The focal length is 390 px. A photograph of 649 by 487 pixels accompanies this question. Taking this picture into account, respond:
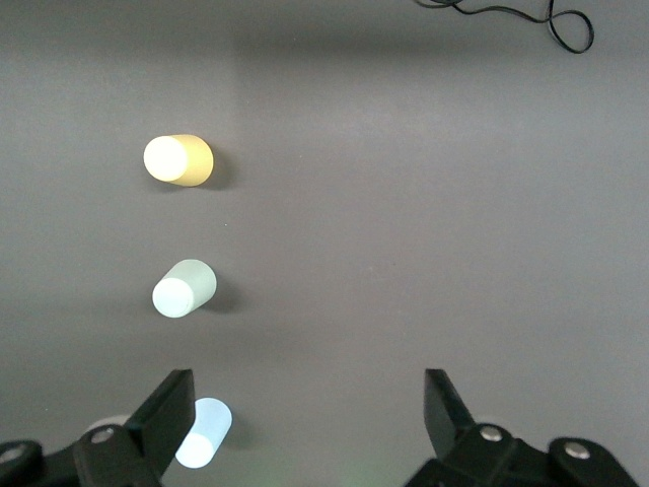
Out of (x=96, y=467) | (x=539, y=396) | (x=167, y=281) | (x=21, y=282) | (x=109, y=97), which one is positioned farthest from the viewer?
(x=539, y=396)

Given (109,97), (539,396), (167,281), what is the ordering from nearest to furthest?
(167,281) < (109,97) < (539,396)

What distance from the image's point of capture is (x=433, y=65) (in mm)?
567

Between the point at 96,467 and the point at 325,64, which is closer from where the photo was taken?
the point at 96,467

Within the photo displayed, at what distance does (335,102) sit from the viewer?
0.573 m

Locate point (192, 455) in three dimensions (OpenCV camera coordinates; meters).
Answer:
(-0.196, 0.304, 0.564)

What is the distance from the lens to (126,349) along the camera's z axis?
631 mm

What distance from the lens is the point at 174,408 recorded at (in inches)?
5.25

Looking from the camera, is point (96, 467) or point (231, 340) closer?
point (96, 467)

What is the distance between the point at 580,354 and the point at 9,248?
36.76 inches

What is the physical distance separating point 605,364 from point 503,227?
307 millimetres

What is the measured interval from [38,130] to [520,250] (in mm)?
752

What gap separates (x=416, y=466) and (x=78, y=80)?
0.819 meters

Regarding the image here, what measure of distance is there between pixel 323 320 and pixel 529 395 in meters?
0.379

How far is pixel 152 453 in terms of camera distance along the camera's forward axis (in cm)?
11.9

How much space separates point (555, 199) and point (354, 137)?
0.328 m

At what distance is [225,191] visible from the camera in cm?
59.1

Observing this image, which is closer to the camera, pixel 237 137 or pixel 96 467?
pixel 96 467

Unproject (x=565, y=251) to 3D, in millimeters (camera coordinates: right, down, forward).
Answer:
(381, 10, 623)

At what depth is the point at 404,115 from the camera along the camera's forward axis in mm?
579

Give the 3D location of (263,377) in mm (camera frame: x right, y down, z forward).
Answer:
(-106, 220, 647)

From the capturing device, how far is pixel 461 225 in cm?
61.1

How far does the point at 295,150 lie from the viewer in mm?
583
